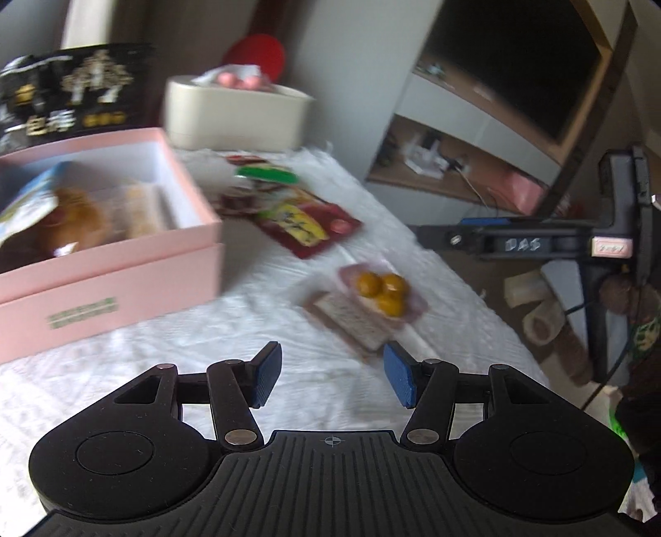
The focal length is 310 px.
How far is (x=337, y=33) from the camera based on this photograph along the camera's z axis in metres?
0.82

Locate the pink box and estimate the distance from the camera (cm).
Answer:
[124,281], 15.1 cm

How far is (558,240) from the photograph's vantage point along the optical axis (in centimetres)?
13.5

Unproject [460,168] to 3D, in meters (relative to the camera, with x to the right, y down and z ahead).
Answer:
(0.857, -0.696, 1.851)

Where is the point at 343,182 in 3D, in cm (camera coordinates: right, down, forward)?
(1.8, -13.8, 45.9)

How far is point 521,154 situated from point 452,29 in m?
0.95

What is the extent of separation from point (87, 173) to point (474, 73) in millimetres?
1651

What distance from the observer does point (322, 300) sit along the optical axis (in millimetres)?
257

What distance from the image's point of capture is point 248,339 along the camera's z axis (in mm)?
204

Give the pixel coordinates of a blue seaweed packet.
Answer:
(24, 203)

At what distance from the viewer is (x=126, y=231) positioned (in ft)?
0.66

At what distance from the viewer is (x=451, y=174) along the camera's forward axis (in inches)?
72.01

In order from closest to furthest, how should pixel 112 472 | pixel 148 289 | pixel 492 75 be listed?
pixel 112 472
pixel 148 289
pixel 492 75

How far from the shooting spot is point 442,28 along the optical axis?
96.7cm

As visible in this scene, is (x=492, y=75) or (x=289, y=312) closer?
(x=289, y=312)

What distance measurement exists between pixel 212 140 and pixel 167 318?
31.0 cm

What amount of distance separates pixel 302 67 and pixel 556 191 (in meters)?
2.33

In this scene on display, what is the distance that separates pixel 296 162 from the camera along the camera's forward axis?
460mm

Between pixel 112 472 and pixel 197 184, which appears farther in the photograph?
pixel 197 184
